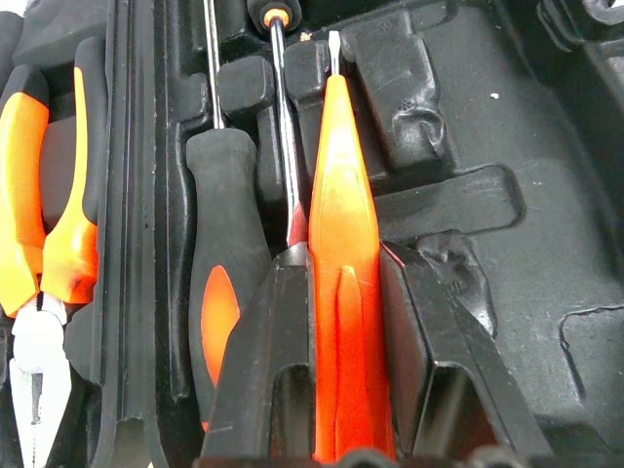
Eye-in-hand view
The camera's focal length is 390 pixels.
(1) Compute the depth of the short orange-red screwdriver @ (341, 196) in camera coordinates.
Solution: 9.6 cm
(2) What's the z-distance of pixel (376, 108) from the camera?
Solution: 10.8 cm
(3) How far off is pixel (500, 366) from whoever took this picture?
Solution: 6.1 cm
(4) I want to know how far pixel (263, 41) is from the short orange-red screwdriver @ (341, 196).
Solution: 8.3 cm
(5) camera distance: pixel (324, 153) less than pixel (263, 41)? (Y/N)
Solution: Y
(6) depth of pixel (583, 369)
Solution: 9.3 cm
